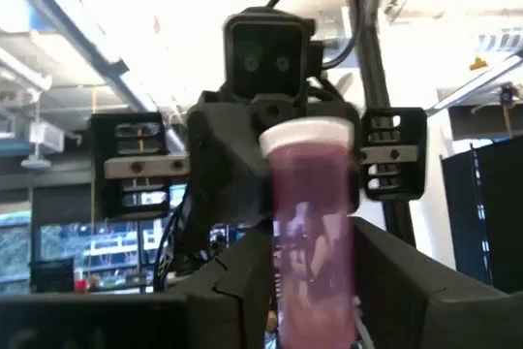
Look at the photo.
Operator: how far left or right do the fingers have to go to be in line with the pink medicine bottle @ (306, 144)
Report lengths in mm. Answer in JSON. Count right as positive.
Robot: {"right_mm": -3}
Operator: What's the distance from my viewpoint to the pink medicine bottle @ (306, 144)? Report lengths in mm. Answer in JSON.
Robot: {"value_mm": 88}
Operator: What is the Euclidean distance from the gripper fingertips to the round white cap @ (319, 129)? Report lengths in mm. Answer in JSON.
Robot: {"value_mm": 39}
